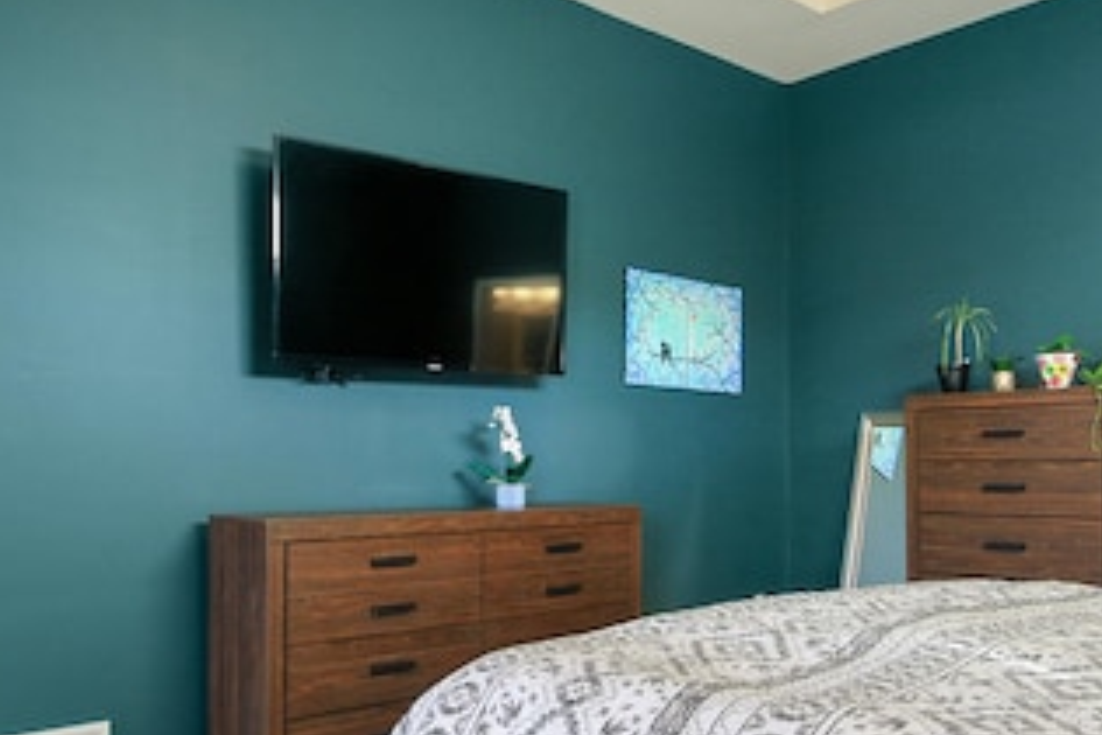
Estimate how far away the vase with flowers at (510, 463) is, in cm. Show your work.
Endpoints: (505, 404), (508, 510)
Actual size ≈ 39.1 cm
Size in the image = sqrt((508 - 505)^2 + (510 - 404)^2) = 106 px
Focal length ≈ 980 px
Distance = focal length * actual size / size in the image = 980 * 39.1 / 106 = 361.5 cm
